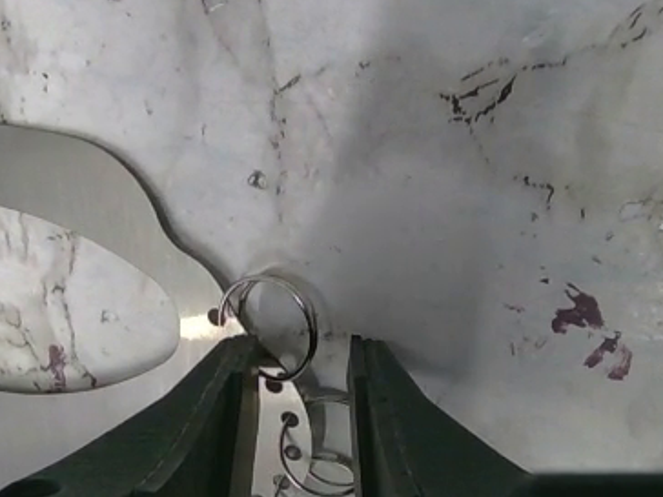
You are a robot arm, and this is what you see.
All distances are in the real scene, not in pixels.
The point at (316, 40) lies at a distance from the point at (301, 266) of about 4.6 cm.
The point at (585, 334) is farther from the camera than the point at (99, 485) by 6.6 cm.
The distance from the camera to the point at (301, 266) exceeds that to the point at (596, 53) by 3.2 cm.
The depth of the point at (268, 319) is 15.8 cm.
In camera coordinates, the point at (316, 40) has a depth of 13.2 cm.
